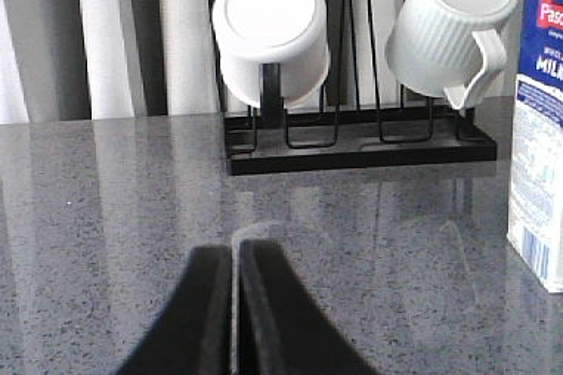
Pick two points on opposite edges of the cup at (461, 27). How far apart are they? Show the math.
Actual span ≈ 8.3 cm
Edge pixels: (403, 3), (501, 44)
Span in pixels = √((501 − 403)² + (44 − 3)²) = 106 px
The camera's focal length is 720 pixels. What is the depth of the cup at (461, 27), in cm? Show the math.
Distance from the camera = focal length × actual span ÷ span in pixels = 720 × 8.3 ÷ 106 = 56.4 cm
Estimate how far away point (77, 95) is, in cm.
81.3
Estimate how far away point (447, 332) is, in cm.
36.4
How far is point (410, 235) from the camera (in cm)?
47.2
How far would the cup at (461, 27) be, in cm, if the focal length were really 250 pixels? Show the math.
Distance from the camera = focal length × actual span ÷ span in pixels = 250 × 8.3 ÷ 106 = 19.6 cm
